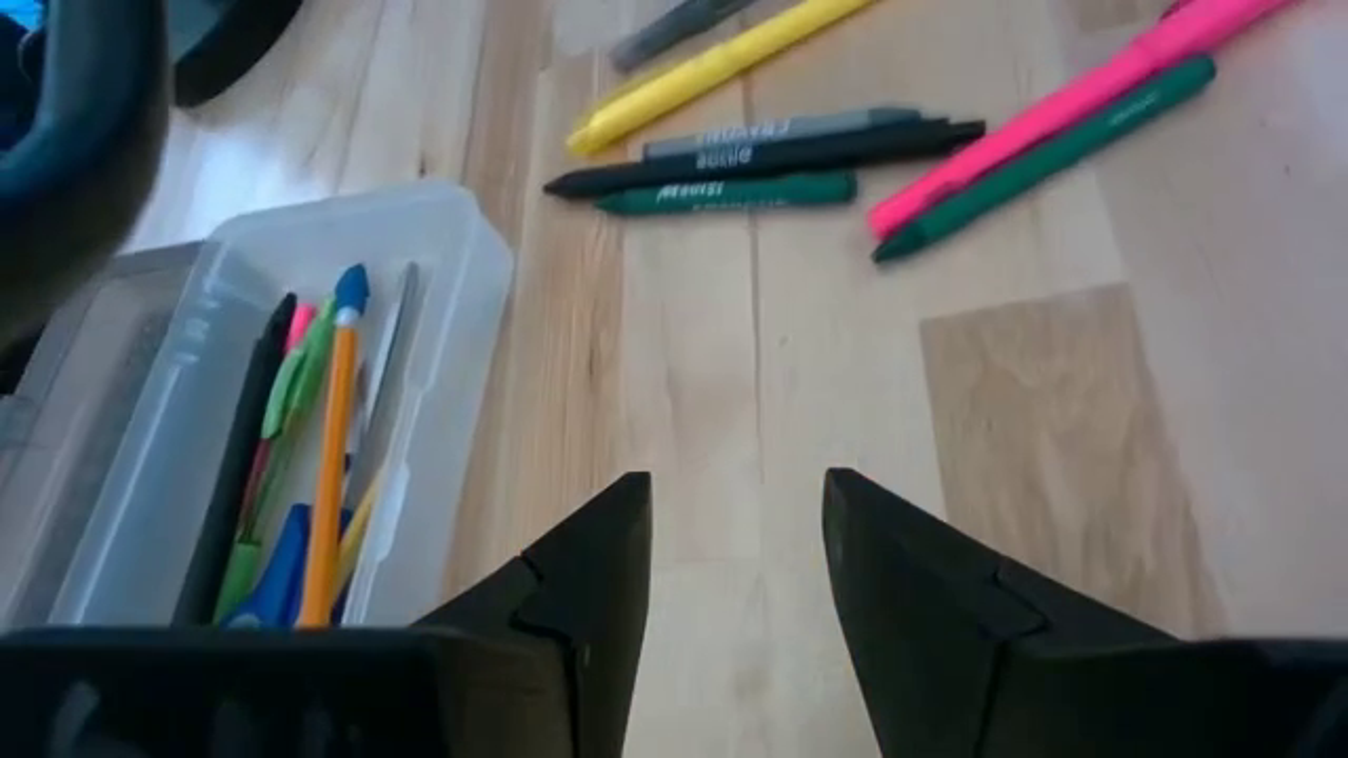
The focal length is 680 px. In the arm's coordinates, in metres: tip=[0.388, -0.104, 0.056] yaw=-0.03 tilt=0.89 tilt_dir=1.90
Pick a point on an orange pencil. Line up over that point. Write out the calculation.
Orange pencil: pixel (352, 285)
Where the gripper would land: (829, 574)
Error right in the image ≈ -0.169 m
Error up in the image ≈ 0.120 m
Image right, in the arm's axes = (cos(yaw), sin(yaw)) = (cos(-0.03), sin(-0.03)) = (1.000, -0.030)
Image up, in the arm's axes = (-sin(yaw), cos(yaw)) = (0.030, 1.000)
Move = error right · image right + error up · image up = -0.169 · (1.000, -0.030) + 0.120 · (0.030, 1.000) = (-0.165, 0.125) m
Goal = tip + move = (0.388, -0.104) + (-0.165, 0.125) = (0.223, 0.021) m
Length of the move = √((-0.165)² + 0.125²) = 0.207 m
Lined up to begin with (within 0.02 m)? 0.207 ≥ 0.02, so no
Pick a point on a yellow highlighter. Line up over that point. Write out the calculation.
Yellow highlighter: pixel (700, 74)
Where the gripper would land: (829, 574)
Error right in the image ≈ -0.023 m
Error up in the image ≈ 0.162 m
Image right, in the arm's axes = (cos(yaw), sin(yaw)) = (cos(-0.03), sin(-0.03)) = (1.000, -0.030)
Image up, in the arm's axes = (-sin(yaw), cos(yaw)) = (0.030, 1.000)
Move = error right · image right + error up · image up = -0.023 · (1.000, -0.030) + 0.162 · (0.030, 1.000) = (-0.018, 0.163) m
Goal = tip + move = (0.388, -0.104) + (-0.018, 0.163) = (0.370, 0.059) m
Length of the move = √((-0.018)² + 0.163²) = 0.164 m
Lined up to begin with (within 0.02 m)? 0.164 ≥ 0.02, so no
